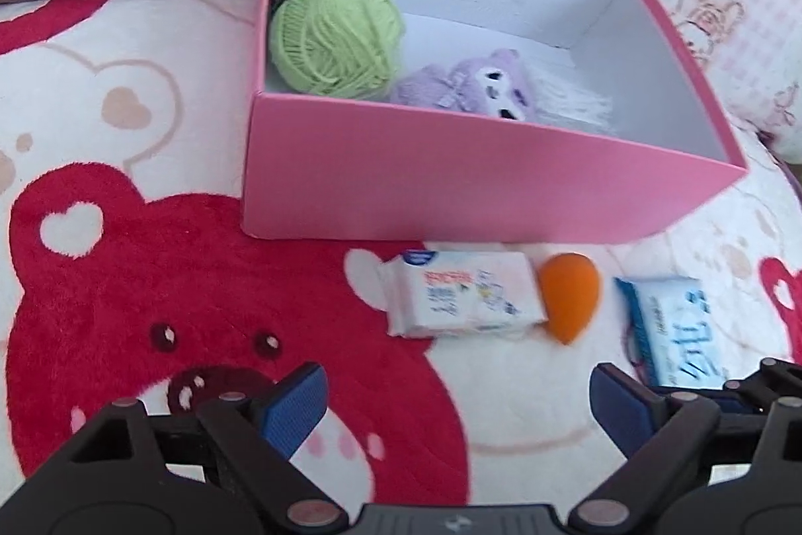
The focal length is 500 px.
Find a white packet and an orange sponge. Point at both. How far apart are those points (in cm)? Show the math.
White packet: pixel (575, 101), depth ≈ 35.1 cm
Orange sponge: pixel (570, 297), depth ≈ 27.6 cm
Offset across the image ≈ 14.1 cm
Depth offset = 35.1 − 27.6 = 7.5 cm
Total distance = √(offset across the image² + depth offset²) = √(14.1² + 7.5²) = 16.0 cm
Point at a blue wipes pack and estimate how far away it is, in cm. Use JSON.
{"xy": [676, 329], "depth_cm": 31.0}
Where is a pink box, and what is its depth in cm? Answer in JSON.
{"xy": [484, 176], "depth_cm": 22.2}
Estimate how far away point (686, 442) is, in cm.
7.7
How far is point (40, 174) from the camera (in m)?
0.19
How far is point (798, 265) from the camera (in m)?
0.46
